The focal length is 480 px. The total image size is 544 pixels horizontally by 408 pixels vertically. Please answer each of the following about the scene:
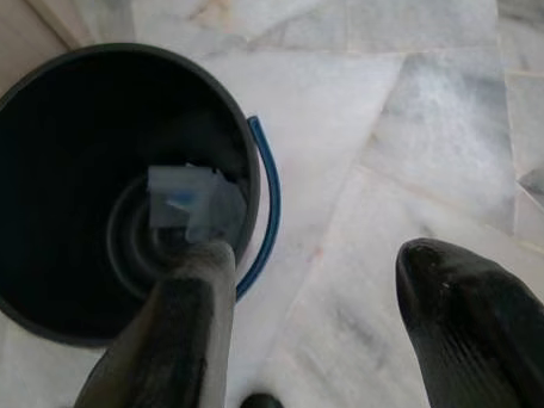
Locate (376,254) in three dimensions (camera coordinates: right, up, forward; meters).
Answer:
(0.146, -0.072, 0.690)

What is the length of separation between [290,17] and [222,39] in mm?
112

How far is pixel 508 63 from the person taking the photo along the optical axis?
2.443 ft

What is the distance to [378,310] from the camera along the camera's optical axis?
0.67 m

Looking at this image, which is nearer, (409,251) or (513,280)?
(513,280)

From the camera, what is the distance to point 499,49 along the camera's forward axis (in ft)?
2.46

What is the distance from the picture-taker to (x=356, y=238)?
27.36 inches

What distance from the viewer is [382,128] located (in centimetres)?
72.6

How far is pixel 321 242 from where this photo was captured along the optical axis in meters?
0.69

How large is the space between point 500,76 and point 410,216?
253 mm

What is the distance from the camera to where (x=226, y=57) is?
0.76 metres

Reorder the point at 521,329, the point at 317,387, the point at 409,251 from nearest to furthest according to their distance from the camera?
the point at 521,329 → the point at 409,251 → the point at 317,387

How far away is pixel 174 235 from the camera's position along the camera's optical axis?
678mm

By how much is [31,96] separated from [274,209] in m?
0.28

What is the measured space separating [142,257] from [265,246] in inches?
9.90

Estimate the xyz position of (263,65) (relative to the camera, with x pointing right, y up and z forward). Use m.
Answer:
(-0.016, 0.214, 0.751)

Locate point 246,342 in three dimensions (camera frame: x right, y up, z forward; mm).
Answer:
(-37, -194, 667)

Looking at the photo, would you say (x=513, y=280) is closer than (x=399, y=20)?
Yes

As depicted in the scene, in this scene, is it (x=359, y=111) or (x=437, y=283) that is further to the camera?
(x=359, y=111)

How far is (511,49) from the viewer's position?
0.75 m

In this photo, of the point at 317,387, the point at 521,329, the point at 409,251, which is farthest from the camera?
the point at 317,387

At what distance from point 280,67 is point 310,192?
0.662 feet

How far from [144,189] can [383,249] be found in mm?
353
